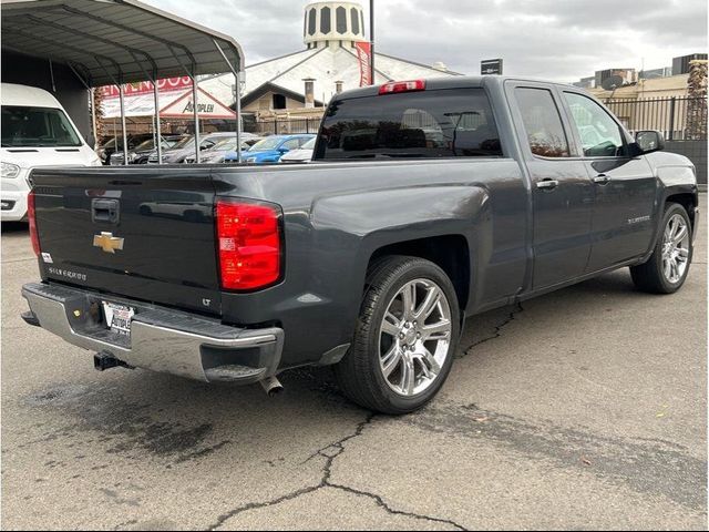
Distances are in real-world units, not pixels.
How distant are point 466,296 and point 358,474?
1.47 m

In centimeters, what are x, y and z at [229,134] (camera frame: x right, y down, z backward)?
(-497, -524, -2745)

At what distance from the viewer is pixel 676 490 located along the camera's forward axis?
2982mm

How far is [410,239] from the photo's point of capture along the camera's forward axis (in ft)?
12.2

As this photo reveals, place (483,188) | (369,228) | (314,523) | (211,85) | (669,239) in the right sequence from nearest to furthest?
(314,523) < (369,228) < (483,188) < (669,239) < (211,85)

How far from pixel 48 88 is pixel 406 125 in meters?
12.8

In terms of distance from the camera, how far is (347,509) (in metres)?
2.87

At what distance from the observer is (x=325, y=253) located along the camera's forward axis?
3229 millimetres

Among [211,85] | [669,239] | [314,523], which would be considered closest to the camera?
[314,523]

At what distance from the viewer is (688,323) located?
18.1 ft

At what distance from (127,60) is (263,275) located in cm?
1264

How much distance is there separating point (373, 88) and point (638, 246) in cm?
259

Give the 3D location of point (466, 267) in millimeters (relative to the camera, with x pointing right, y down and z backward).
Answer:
(677, 10, -4141)

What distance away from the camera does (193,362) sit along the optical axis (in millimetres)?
3057

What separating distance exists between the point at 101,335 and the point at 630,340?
3.70m

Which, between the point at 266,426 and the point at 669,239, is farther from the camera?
the point at 669,239

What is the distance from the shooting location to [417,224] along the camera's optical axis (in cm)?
371

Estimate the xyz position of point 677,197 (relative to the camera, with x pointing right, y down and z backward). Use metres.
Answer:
(3.08, -0.65, -6.55)

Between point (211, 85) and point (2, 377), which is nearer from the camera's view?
point (2, 377)

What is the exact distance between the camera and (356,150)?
208 inches

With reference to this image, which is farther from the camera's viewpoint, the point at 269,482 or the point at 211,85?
the point at 211,85

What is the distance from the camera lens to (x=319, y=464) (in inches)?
129

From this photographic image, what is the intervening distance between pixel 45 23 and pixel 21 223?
3481 millimetres
